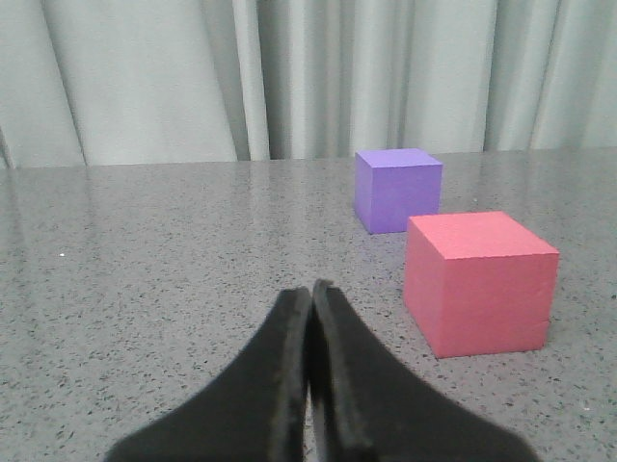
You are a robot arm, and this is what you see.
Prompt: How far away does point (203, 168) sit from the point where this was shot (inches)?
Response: Approximately 24.1 in.

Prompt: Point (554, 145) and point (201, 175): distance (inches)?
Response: Approximately 20.1 in.

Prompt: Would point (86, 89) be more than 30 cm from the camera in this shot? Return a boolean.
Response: True

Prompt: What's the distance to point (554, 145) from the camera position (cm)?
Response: Approximately 70.1 cm.

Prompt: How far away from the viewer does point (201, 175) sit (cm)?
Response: Approximately 58.3 cm.

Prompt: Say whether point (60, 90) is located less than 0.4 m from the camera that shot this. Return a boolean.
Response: False

